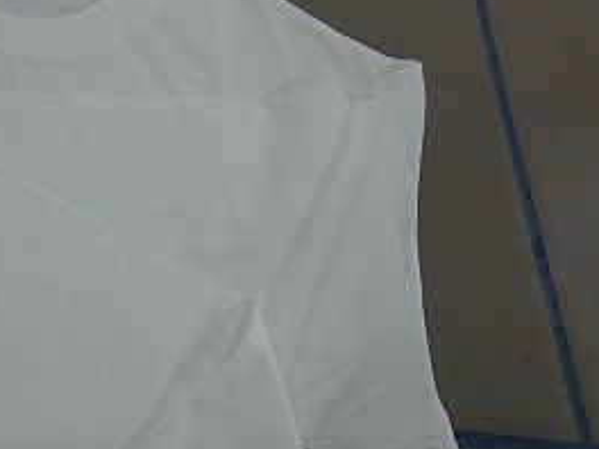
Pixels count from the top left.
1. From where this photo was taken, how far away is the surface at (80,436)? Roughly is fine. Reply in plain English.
Measured from the camera, the surface at (80,436) is 45 cm away.
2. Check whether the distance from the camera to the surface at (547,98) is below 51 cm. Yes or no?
no
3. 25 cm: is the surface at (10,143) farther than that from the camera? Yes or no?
yes
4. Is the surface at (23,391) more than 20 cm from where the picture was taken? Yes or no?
yes
